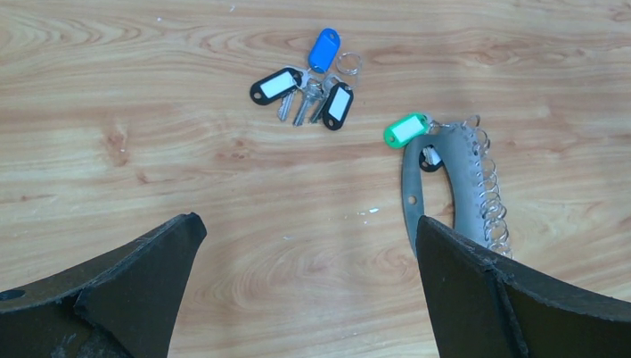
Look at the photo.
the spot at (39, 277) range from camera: 24.7 cm
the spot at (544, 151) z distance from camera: 40.7 cm
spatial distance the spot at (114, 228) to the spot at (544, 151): 41.3 cm
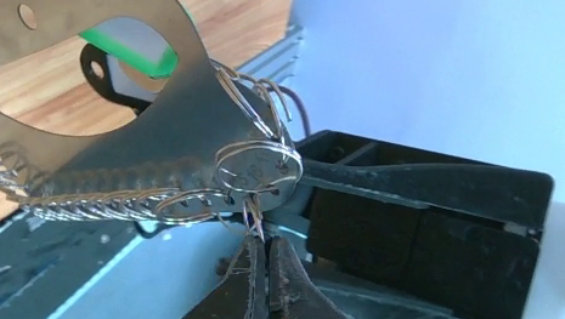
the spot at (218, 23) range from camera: 50.7 cm
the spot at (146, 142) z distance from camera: 16.5 cm
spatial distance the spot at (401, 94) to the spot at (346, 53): 9.6 cm
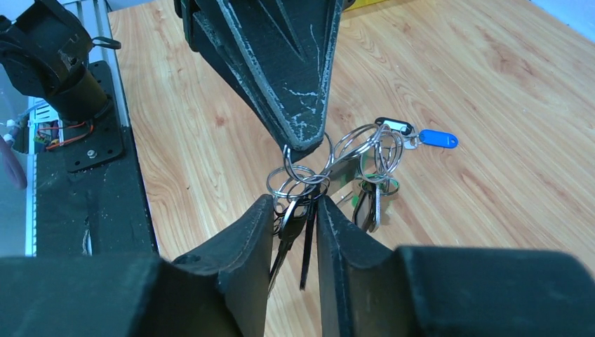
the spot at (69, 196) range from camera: 35.6 cm
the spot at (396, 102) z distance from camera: 42.3 cm
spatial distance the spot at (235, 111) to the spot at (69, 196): 22.8 cm
